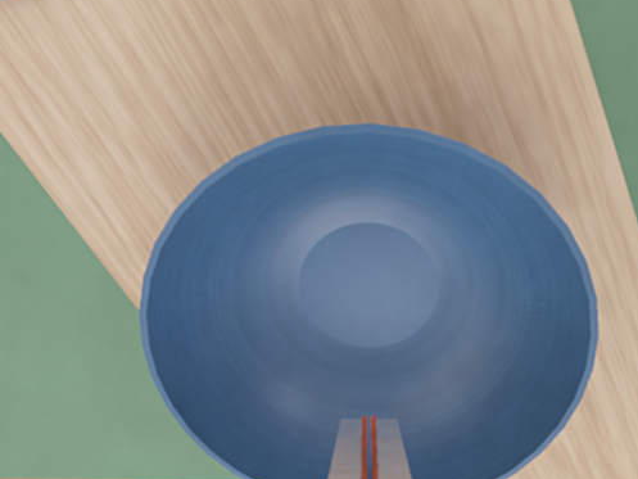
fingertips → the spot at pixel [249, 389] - 15cm
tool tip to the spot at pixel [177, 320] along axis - 10cm
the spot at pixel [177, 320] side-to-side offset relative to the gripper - left by 9cm
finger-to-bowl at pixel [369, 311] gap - 14cm
